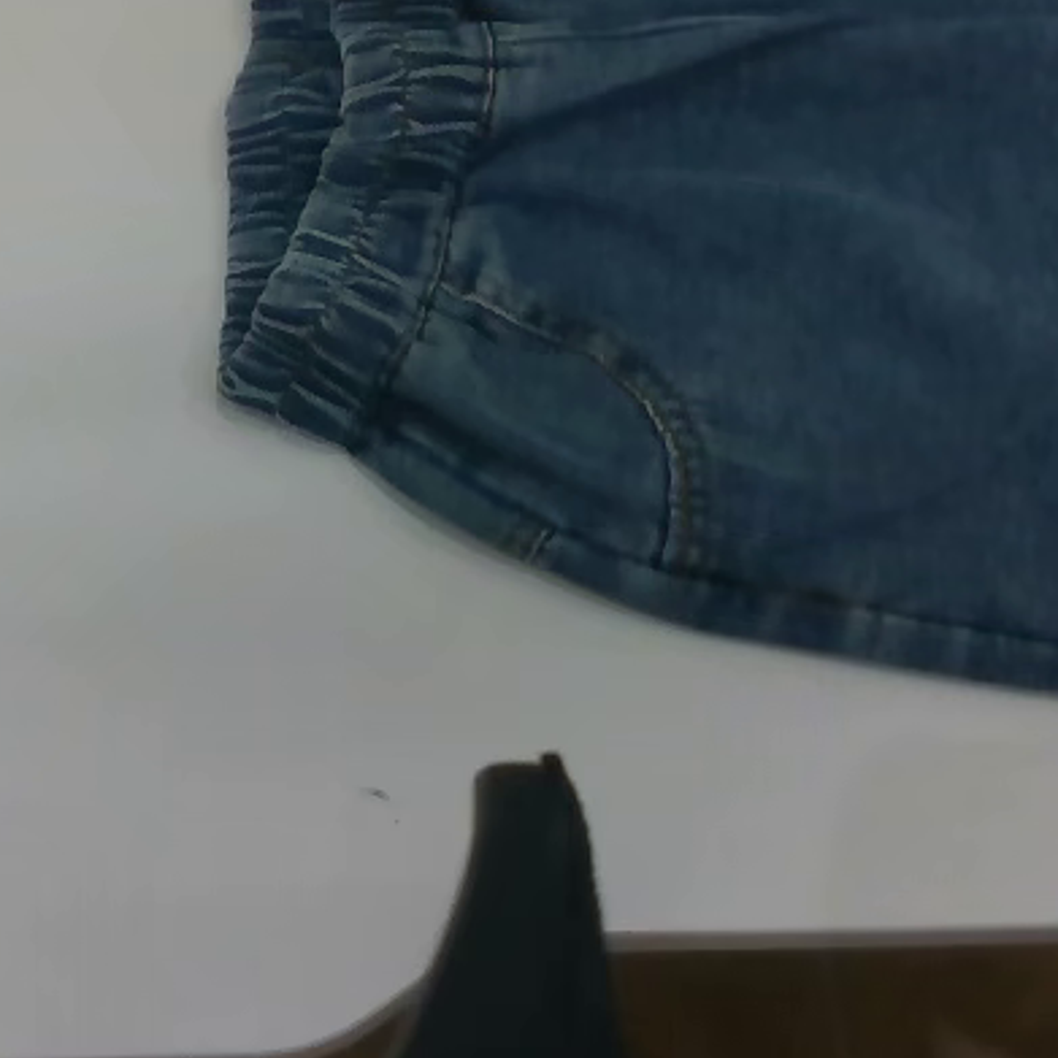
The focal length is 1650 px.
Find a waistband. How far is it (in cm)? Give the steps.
Position in the image: (366, 85)
Opposite edges: (229, 124), (471, 151)
Size in the image = √((471 − 229)² + (151 − 124)²) = 244 px
Actual size ≈ 7.4 cm
Depth = focal length × actual size / size in the image = 1650 × 7.4 / 244 = 50.0 cm
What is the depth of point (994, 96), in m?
0.489
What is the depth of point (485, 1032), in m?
0.091
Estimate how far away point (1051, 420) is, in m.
0.448
